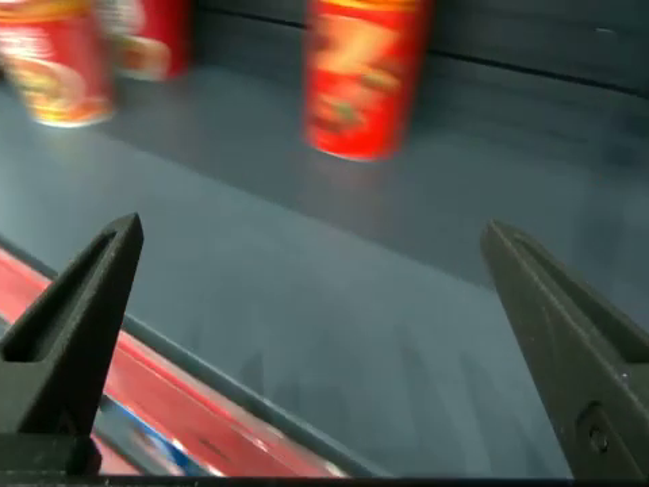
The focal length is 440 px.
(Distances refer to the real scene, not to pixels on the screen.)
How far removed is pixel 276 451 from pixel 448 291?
0.377ft

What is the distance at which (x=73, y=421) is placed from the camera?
3.05 inches

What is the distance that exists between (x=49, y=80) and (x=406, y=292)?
28.8 cm

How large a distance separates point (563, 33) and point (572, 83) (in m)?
0.031

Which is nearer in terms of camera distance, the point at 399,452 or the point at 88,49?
the point at 399,452

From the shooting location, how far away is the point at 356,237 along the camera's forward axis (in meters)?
0.256

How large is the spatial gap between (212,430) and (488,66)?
282 millimetres

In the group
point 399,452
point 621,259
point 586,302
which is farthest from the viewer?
point 621,259

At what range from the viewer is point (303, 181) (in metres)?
0.292

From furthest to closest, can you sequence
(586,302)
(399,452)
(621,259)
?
(621,259), (399,452), (586,302)

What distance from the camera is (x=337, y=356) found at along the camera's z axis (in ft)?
0.664

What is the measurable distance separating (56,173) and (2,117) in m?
0.109

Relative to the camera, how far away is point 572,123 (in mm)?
302

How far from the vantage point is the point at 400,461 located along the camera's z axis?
0.172 meters

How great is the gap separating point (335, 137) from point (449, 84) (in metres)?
0.095

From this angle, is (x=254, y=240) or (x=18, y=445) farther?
(x=254, y=240)

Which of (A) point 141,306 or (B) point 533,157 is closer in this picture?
(A) point 141,306

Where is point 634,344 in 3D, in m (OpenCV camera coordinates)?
(0.057, 0.019, 0.086)

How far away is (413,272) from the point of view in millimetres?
239

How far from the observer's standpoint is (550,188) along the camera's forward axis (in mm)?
292

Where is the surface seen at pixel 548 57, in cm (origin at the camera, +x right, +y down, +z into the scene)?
(13.9, -11.7, 28.8)

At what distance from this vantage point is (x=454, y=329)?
0.216 metres

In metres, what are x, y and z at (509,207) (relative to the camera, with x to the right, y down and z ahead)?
(0.111, -0.022, 0.278)
